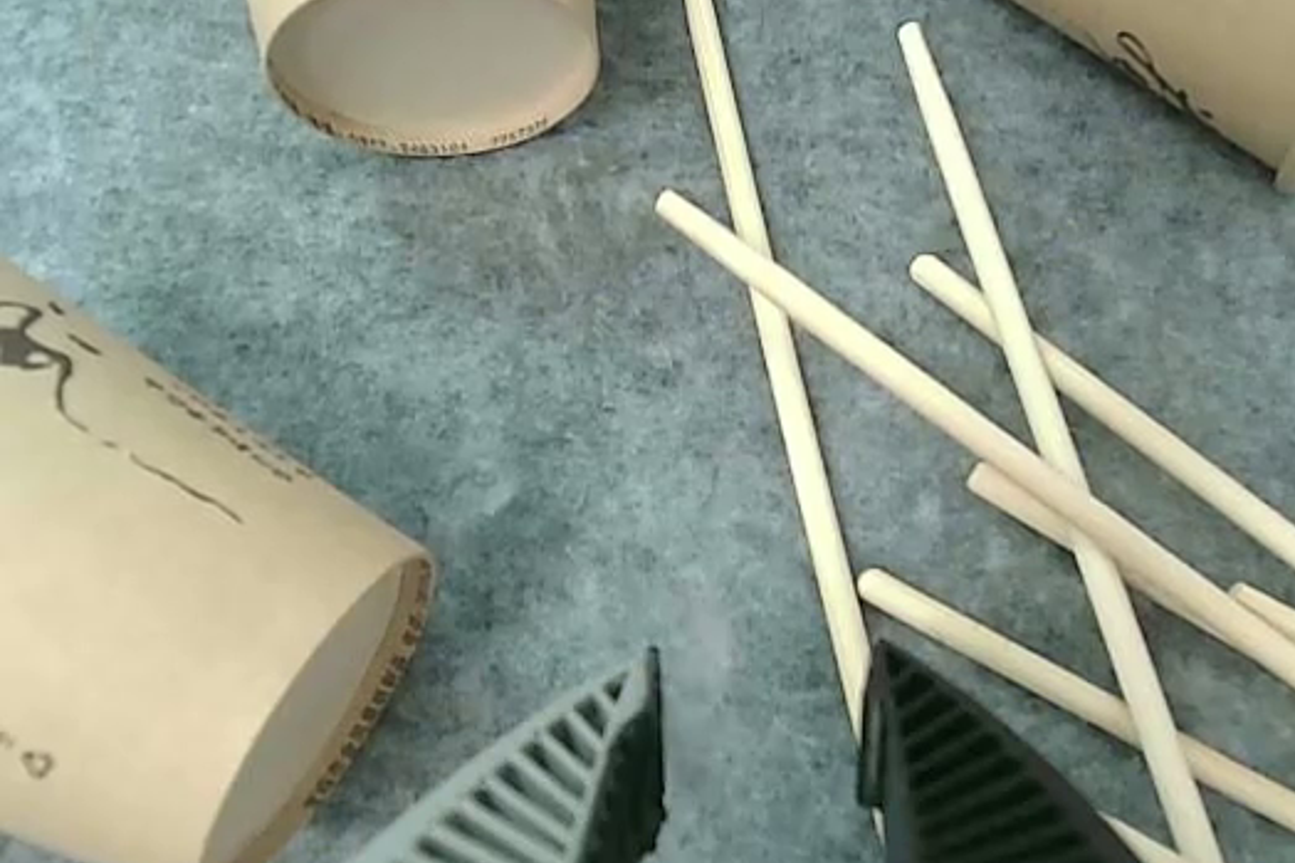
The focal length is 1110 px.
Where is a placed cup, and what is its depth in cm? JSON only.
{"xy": [1261, 21], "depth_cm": 16.6}
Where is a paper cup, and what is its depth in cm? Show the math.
Pixel: (421, 33)
Edge pixels: (255, 33), (594, 33)
Apparent span = 594 − 255 = 339 px
Actual span ≈ 5.1 cm
Distance = focal length × actual span / apparent span = 1110 × 5.1 / 339 = 16.7 cm
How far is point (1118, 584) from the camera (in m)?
0.174
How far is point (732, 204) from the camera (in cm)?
20.2
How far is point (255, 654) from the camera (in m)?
0.127
